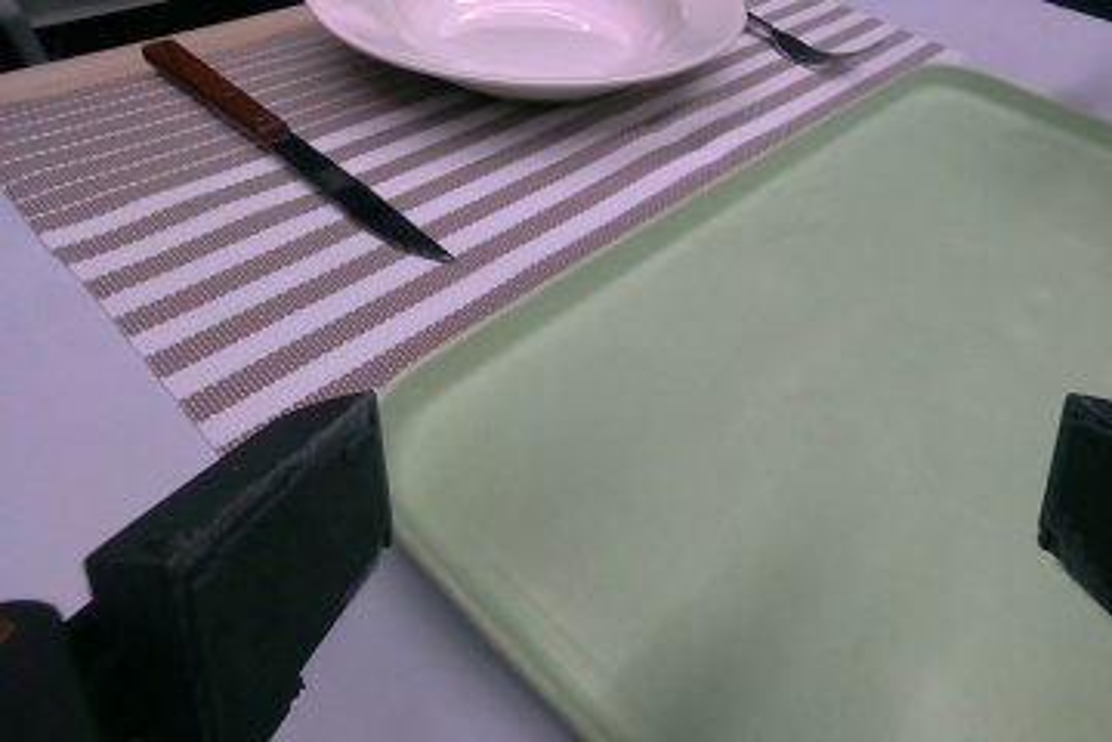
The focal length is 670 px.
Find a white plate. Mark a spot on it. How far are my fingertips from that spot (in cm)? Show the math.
Where the fingertips would meet: pixel (712, 415), depth ≈ 11.4 cm
White plate: pixel (532, 38), depth ≈ 35.5 cm
Forward = object depth − fingertip depth = 35.5 − 11.4 = 24.1 cm
Right of the fingertips ≈ -7.5 cm
Down from the fingertips ≈ -18.4 cm
Distance = √(forward² + right² + down²) = √(24.1² + (-7.5)² + (-18.4)²) = 31.2 cm
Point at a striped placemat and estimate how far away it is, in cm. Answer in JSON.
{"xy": [199, 292], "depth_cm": 22.2}
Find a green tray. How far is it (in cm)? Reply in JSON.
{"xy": [863, 403], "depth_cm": 21.4}
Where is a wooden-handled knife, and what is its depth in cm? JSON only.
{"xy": [291, 146], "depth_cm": 27.4}
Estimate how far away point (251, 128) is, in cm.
27.5
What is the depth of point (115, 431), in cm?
18.6
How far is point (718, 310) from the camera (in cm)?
23.6
